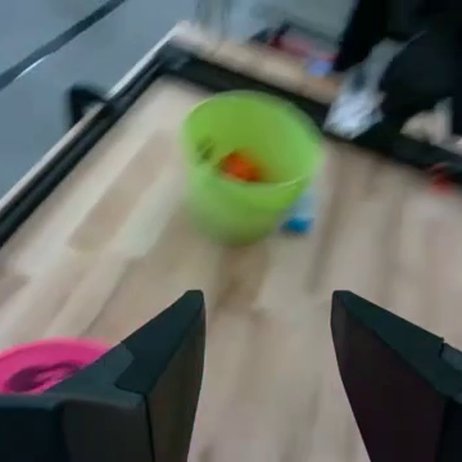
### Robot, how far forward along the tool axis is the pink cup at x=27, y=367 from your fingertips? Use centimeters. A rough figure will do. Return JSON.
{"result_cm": 14}

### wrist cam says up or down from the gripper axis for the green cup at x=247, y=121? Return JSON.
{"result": "up"}

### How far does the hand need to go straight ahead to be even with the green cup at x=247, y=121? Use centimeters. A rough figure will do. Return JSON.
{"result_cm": 42}

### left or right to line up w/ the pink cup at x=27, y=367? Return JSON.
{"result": "left"}

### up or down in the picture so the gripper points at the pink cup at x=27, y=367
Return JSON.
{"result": "down"}

